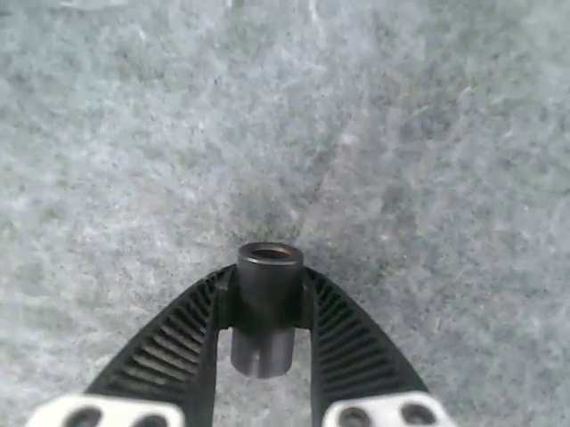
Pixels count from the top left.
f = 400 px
the point at (x=547, y=32) depth (cm) = 11
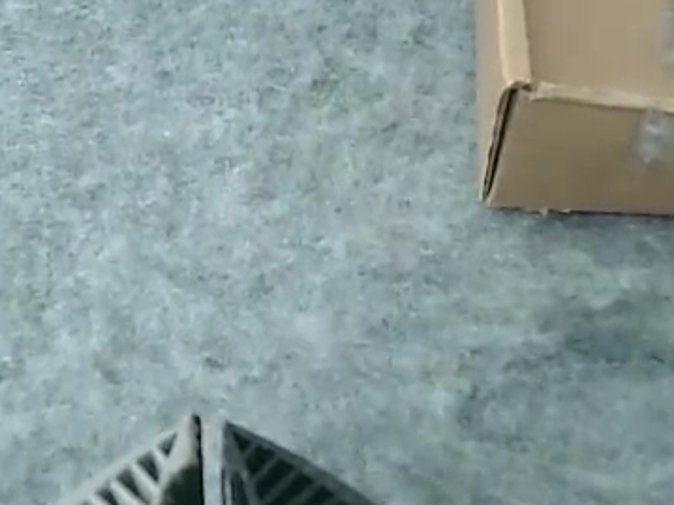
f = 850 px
the point at (x=618, y=87) depth (cm) = 21
